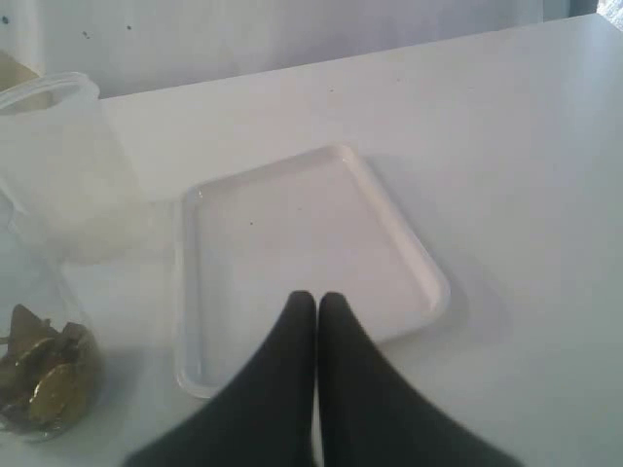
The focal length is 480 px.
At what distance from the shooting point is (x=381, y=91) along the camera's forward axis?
58.9 centimetres

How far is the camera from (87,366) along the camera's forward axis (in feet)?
1.047

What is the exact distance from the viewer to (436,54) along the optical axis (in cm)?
64.2

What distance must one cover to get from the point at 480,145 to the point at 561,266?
16.4 cm

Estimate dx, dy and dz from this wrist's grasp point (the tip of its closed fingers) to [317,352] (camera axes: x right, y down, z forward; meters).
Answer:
(0.000, -0.005, -0.023)

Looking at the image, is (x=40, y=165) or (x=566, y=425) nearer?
(x=566, y=425)

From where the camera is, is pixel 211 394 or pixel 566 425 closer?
pixel 566 425

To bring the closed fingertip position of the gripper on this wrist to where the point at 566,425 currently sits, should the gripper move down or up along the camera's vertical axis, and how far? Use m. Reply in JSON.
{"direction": "down", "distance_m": 0.082}

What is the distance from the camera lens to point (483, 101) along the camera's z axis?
53.1cm

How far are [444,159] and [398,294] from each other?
17.3 cm

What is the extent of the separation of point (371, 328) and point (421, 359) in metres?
0.039

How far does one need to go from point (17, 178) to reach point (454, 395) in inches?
12.88

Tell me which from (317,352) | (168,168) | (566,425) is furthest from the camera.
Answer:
(168,168)

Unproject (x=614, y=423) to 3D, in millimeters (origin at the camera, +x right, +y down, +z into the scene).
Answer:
(163, 113, 258)

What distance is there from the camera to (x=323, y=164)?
48.9 centimetres

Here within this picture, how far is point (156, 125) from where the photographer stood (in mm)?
617

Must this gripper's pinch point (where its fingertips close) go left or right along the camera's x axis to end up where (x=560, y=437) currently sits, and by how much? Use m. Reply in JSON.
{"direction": "right", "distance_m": 0.132}

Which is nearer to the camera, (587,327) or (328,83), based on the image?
(587,327)

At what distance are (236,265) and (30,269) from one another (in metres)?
0.146

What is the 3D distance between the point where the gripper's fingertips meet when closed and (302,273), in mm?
259

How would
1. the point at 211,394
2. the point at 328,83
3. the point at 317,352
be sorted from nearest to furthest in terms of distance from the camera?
the point at 317,352, the point at 211,394, the point at 328,83

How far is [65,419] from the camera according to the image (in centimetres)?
30.5

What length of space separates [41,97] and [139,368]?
0.678ft

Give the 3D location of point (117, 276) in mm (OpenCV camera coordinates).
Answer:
(-166, 55, 415)

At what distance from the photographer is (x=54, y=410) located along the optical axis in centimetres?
29.8

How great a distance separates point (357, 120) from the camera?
544 mm

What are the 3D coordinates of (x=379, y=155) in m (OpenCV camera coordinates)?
(0.070, -0.058, 0.486)
